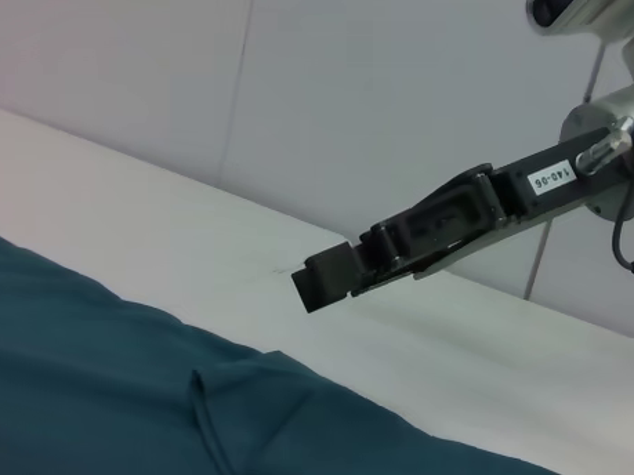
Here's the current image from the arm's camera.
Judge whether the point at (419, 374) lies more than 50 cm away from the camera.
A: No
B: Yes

B

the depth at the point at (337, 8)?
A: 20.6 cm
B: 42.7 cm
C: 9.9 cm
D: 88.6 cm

D

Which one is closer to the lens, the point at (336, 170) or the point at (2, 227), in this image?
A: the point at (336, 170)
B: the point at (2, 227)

B

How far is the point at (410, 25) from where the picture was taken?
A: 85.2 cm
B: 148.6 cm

A

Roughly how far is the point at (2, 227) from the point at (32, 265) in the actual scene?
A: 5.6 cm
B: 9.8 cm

B

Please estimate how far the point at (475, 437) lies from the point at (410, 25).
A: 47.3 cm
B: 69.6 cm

A

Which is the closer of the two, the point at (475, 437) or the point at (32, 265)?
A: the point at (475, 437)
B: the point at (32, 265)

A

